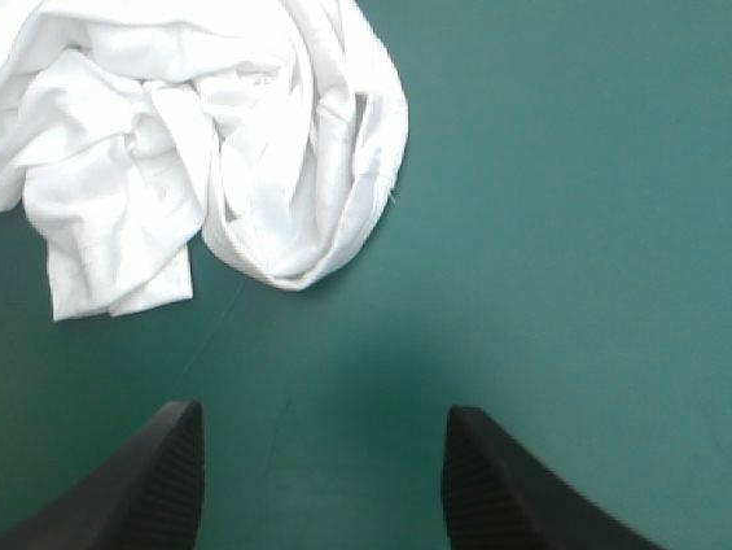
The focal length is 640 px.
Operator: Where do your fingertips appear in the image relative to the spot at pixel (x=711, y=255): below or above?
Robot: The fingertips appear below the spot at pixel (x=711, y=255) in the image.
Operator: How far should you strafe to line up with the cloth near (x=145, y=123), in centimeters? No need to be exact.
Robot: Approximately 8 centimeters left.
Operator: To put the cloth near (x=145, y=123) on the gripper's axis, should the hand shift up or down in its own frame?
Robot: Shift up.
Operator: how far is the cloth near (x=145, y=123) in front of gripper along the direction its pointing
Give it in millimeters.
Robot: Approx. 180 millimeters.
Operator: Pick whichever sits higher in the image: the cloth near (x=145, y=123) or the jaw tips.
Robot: In the image, the cloth near (x=145, y=123) appears higher than the jaw tips.
